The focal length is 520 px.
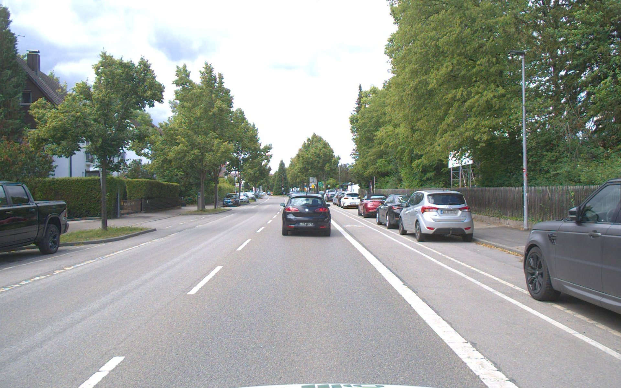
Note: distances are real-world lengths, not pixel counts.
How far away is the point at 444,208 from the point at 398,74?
452 inches

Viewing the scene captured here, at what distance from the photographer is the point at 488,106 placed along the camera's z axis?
21934 mm

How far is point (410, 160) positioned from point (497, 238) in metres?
22.8

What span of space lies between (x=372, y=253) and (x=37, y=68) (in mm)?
35252

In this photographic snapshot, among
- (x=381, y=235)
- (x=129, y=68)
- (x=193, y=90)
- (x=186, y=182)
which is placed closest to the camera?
(x=381, y=235)

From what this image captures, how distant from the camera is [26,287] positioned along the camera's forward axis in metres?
8.97

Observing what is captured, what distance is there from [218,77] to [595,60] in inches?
1143

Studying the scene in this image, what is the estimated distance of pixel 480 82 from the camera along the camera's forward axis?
21.4 metres

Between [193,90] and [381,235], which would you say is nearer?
[381,235]

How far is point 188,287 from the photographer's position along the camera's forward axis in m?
8.40

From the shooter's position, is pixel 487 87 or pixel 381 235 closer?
pixel 381 235

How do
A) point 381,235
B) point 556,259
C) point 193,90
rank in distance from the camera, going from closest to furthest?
point 556,259
point 381,235
point 193,90

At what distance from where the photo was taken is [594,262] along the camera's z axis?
6229 mm

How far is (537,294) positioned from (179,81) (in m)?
36.9

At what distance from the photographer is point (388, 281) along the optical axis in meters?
9.03

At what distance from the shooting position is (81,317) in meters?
6.56

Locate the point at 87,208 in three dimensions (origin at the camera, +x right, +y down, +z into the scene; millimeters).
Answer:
(-13502, 977, 30975)

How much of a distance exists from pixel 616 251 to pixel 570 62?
14593 mm

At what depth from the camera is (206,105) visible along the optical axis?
133ft

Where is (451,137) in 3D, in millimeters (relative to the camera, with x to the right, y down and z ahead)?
(5443, -2012, 20867)

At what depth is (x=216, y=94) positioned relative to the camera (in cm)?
4046

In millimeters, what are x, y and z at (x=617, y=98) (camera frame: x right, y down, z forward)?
(10153, -2961, 17534)

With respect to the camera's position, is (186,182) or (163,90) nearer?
(163,90)
